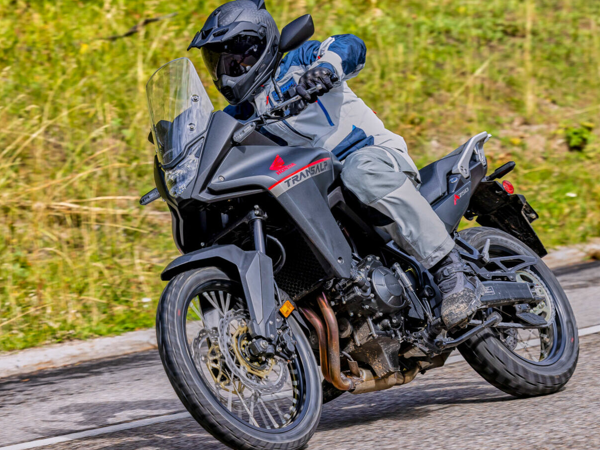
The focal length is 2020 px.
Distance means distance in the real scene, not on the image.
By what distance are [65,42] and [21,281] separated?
7.06m

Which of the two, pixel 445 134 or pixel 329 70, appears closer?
pixel 329 70

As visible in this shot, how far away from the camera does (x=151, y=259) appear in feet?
57.6

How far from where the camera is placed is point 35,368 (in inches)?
550

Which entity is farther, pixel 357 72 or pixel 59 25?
pixel 59 25

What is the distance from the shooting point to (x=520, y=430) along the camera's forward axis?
8987 millimetres

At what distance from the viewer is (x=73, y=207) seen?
1826 cm

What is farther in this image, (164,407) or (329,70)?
(164,407)

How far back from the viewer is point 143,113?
21.1 metres

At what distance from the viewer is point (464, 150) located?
34.5 feet

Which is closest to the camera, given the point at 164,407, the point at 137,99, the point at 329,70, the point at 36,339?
the point at 329,70

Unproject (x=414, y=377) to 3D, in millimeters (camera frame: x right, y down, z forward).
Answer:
(557, 743, 9867)

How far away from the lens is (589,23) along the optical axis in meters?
27.3

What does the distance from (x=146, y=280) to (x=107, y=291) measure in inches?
22.0

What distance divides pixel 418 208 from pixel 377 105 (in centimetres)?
1338

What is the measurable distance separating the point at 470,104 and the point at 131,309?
8.58 m

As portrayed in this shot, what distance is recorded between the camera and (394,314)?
9.51 m

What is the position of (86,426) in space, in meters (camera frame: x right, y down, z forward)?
(-1.14, 1.08, 10.82)

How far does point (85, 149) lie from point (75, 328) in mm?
5141

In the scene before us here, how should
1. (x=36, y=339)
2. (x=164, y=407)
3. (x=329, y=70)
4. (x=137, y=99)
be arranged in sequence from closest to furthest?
(x=329, y=70), (x=164, y=407), (x=36, y=339), (x=137, y=99)

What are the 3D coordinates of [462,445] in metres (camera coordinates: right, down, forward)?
(0.70, 0.95, 8.70)

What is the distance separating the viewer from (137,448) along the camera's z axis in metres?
9.68

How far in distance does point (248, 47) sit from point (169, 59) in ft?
46.5
